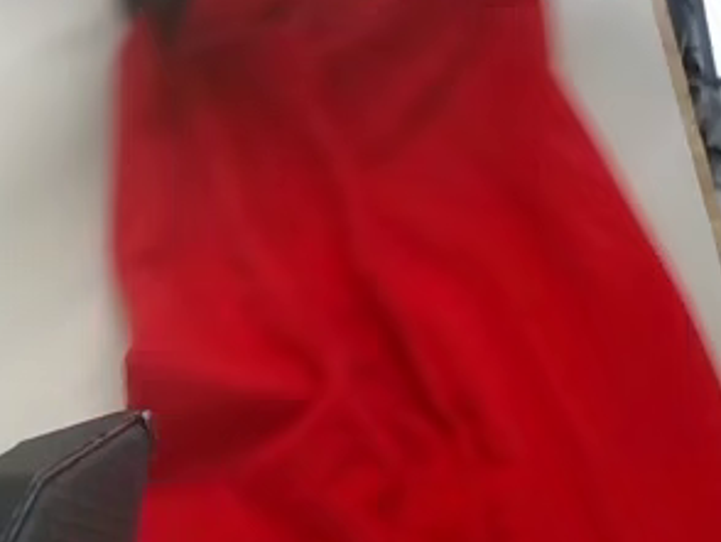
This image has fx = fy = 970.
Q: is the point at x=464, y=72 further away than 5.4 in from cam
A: Yes.
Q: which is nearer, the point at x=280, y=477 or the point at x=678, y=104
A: The point at x=280, y=477.
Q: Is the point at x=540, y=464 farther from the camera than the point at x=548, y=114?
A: No.
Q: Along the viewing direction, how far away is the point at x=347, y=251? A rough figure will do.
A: 10 in.
